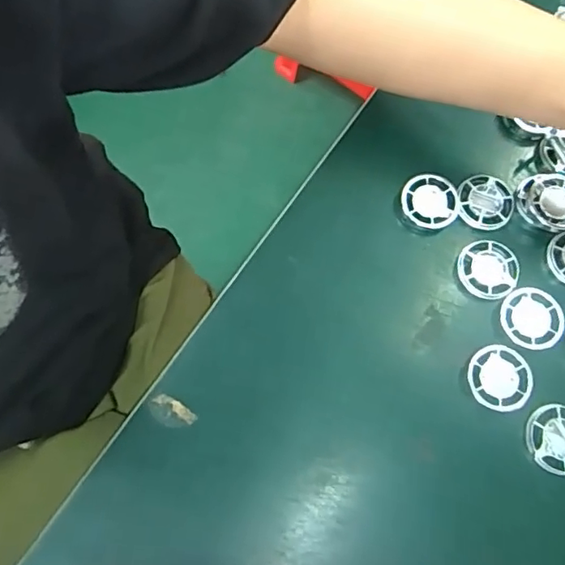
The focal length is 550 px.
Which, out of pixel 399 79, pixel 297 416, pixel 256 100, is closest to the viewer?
pixel 399 79

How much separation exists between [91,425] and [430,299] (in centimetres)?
29.6

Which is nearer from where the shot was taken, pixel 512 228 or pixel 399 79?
pixel 399 79

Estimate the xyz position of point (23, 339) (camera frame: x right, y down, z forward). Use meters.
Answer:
(-0.185, 0.040, 0.401)

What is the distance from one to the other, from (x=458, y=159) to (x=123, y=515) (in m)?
0.36

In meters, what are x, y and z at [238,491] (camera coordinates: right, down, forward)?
(-0.033, 0.156, 0.424)

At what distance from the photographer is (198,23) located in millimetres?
280

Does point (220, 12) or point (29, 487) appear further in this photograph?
point (29, 487)

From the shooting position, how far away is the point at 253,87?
130.8cm

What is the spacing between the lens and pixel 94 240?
1.384 feet

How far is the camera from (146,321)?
1.584ft

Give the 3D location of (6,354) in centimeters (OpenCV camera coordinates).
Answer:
(-19.4, 5.0, 39.5)

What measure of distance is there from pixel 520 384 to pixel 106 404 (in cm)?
33.7

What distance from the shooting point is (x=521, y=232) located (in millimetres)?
391

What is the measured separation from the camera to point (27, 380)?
0.40 metres

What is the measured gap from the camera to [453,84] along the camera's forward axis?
31.6 centimetres

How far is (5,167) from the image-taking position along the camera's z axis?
0.28 metres

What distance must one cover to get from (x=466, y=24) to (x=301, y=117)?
1003 millimetres

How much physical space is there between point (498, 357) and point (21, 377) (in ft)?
1.06

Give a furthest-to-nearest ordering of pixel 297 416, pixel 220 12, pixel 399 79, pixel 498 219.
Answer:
1. pixel 297 416
2. pixel 498 219
3. pixel 399 79
4. pixel 220 12

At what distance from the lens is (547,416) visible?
0.33 m

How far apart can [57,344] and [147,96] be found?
3.352 feet

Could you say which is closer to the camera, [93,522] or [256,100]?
[93,522]
